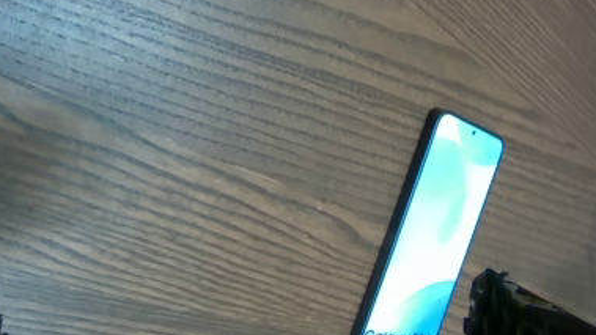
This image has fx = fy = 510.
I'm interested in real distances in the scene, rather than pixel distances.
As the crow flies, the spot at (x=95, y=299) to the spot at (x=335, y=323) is 14.9 cm.
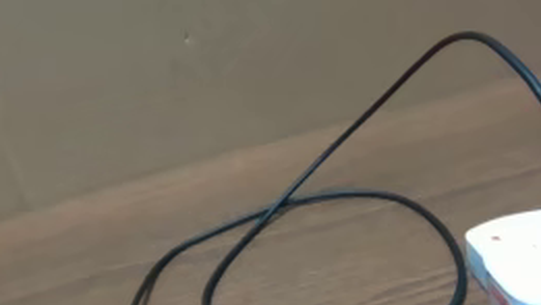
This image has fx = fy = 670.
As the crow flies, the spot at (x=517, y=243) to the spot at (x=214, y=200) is 26.1 cm.
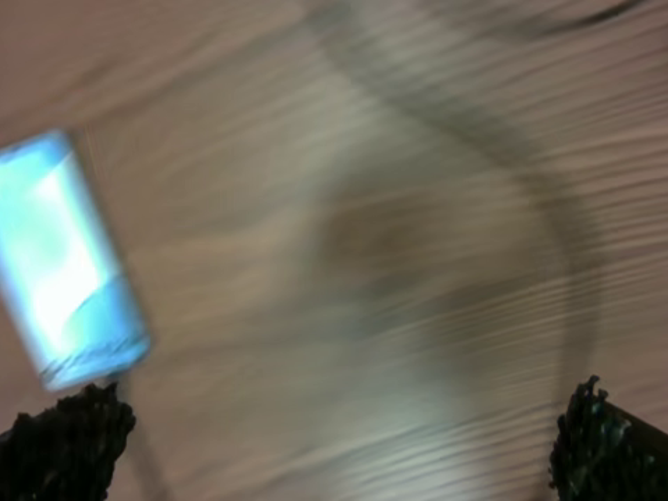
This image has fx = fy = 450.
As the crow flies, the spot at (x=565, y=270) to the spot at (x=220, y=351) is 23.6 cm.
